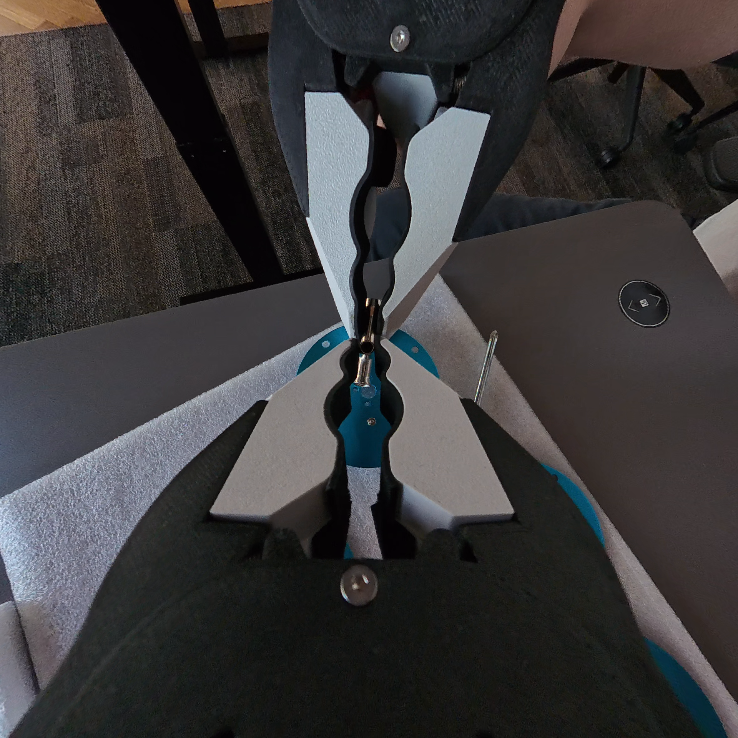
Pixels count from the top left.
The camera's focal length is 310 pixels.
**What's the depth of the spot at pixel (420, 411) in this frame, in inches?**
4 in

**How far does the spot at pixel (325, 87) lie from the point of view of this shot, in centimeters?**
11 cm

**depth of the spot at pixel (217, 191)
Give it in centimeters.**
55 cm

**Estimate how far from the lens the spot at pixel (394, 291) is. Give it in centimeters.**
14 cm

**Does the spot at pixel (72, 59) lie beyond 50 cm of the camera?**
yep

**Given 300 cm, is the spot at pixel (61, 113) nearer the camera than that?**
yep

